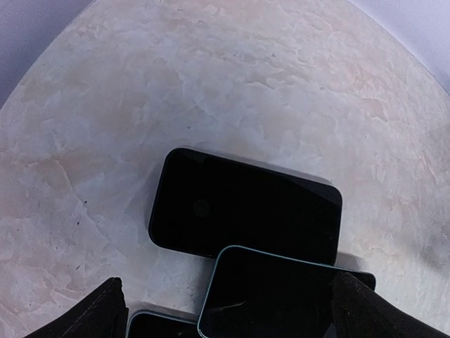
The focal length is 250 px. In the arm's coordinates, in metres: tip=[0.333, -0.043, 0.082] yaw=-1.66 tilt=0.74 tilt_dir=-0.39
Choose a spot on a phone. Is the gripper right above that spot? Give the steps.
Phone: pixel (216, 202)
Spot straight below the gripper: (200, 267)
Offset right in the image ≈ 0.011 m
Offset up in the image ≈ 0.046 m
Image right, in the arm's axes = (cos(yaw), sin(yaw)) = (cos(-1.66), sin(-1.66)) = (-0.089, -0.996)
Image up, in the arm's axes = (-sin(yaw), cos(yaw)) = (0.996, -0.089)
Move = offset right × image right + offset up × image up = 0.011 × (-0.089, -0.996) + 0.046 × (0.996, -0.089) = (0.045, -0.015) m
New position = tip + move = (0.333, -0.043) + (0.045, -0.015) = (0.378, -0.058) m
Distance to move = √(0.045² + (-0.015)²) = 0.047 m
Lined up (within 0.02 m)? 0.047 ≥ 0.02, so no
